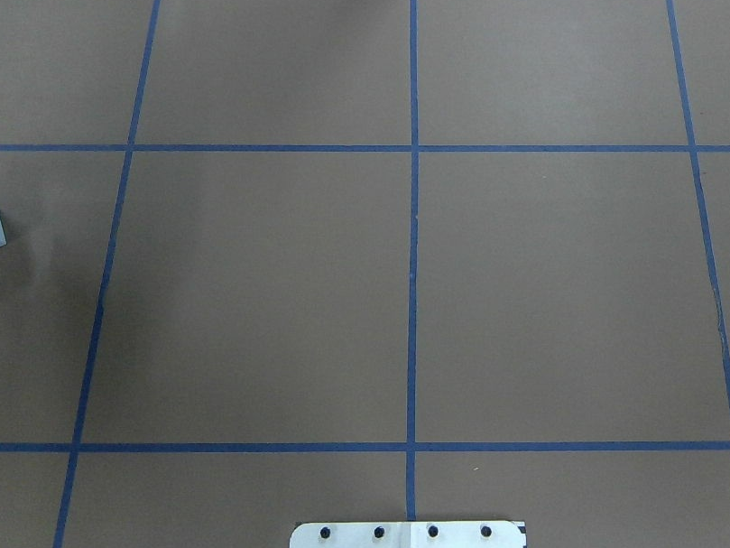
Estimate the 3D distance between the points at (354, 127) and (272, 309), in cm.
28.5
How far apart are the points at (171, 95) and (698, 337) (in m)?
0.816
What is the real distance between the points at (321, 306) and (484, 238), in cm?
23.6
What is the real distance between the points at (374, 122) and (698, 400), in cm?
57.3
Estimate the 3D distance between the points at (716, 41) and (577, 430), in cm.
63.0
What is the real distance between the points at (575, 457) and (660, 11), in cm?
68.6
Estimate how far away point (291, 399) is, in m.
0.781
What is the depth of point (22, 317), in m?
0.805
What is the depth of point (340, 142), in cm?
90.0
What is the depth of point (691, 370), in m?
0.792
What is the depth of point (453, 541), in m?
0.710
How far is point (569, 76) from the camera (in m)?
0.946
